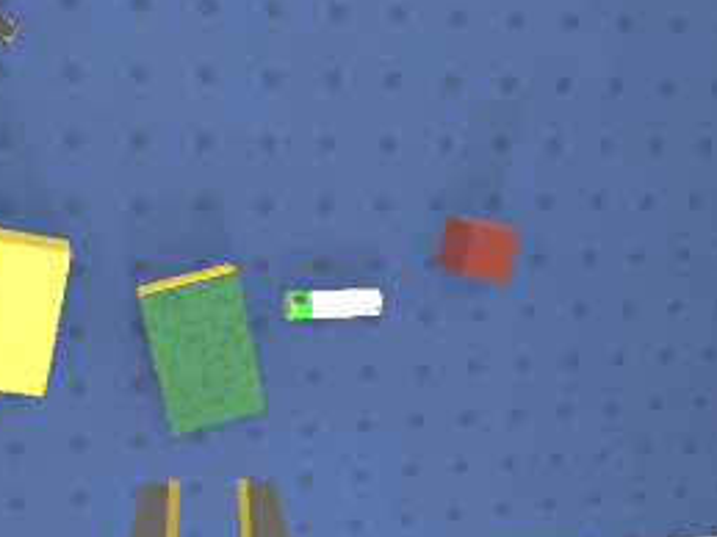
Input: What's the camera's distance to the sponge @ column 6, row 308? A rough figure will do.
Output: Close to 42 centimetres.
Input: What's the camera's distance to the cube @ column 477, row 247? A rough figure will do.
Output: Close to 53 centimetres.
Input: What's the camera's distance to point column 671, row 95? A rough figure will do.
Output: Close to 59 centimetres.
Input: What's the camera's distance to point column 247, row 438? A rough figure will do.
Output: Close to 55 centimetres.
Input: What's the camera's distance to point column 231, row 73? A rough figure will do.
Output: Close to 47 centimetres.
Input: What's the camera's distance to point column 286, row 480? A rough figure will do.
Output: Close to 57 centimetres.
